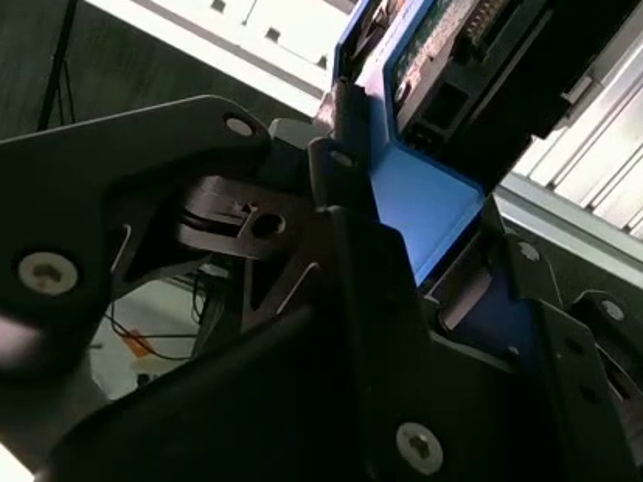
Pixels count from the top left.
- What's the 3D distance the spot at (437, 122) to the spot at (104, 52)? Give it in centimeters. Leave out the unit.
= 123.5
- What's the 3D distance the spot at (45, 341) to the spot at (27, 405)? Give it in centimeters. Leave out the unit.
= 0.8
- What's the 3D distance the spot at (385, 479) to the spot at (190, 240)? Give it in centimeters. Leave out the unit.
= 5.7
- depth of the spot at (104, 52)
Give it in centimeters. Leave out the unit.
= 121.7
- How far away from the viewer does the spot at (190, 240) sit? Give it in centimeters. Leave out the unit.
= 10.7
